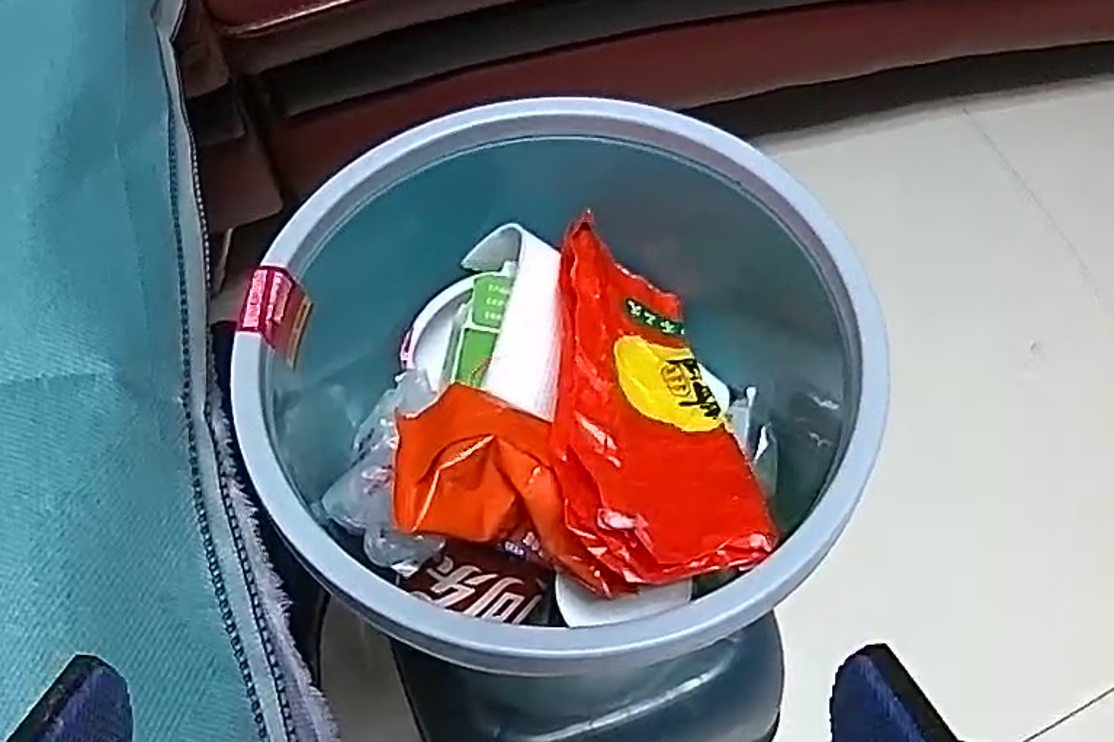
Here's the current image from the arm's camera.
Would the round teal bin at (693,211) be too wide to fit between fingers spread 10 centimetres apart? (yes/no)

Yes

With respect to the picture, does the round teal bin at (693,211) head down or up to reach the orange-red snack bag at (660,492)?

Down

